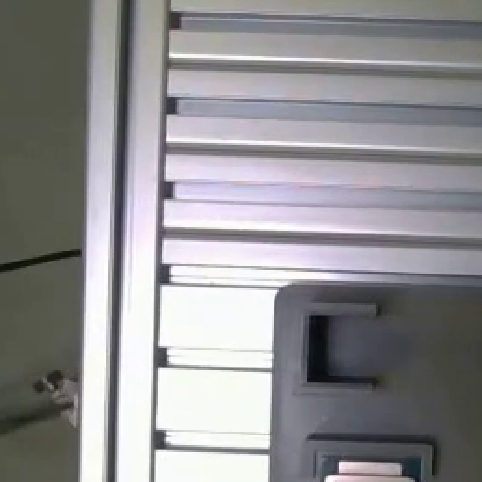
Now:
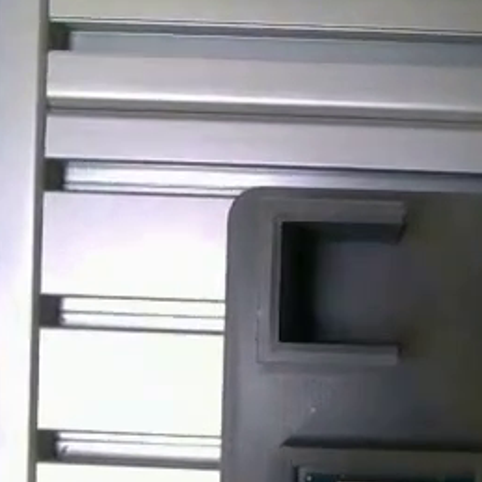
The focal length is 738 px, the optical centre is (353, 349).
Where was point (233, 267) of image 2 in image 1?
[277, 332]
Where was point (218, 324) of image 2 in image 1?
[268, 365]
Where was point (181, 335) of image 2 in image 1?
[245, 372]
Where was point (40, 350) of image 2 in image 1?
[158, 382]
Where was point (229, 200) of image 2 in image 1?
[275, 290]
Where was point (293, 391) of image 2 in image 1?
[313, 408]
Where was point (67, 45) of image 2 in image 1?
[174, 194]
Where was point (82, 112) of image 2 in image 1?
[184, 236]
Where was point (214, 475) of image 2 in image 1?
[266, 458]
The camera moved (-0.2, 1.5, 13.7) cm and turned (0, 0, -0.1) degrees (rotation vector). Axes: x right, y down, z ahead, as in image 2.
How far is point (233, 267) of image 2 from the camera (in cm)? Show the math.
Match in image 1: (277, 332)
Lens distortion: small
Corrected for the turn = (277, 332) rotated by (0, 0, 0.1) degrees = (277, 332)
Shift in y = 332 - 267 = 65 px
Pixels from centre = 332 - 349 = -17 px
Depth = (focal length · move down - pixels from centre · move ahead) / shift = (738 · 1.5 - (-17) · 13.7) / 65 = (1107 - (-232.9)) / 65 = 1339.9 / 65 = 20.6 cm
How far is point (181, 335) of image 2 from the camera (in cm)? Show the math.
Match in image 1: (245, 372)
Lens distortion: small
Corrected for the turn = (245, 372) rotated by (0, 0, 0.1) degrees = (245, 372)
Shift in x = 245 - 181 = 64 px
Pixels from centre = 245 - 353 = -108 px
Depth = (focal length · move right - pixels from centre · move ahead) / shift = (738 · (-0.2) - (-108) · 13.7) / 64 = (-147.6 - (-1479.6)) / 64 = 1332 / 64 = 20.8 cm
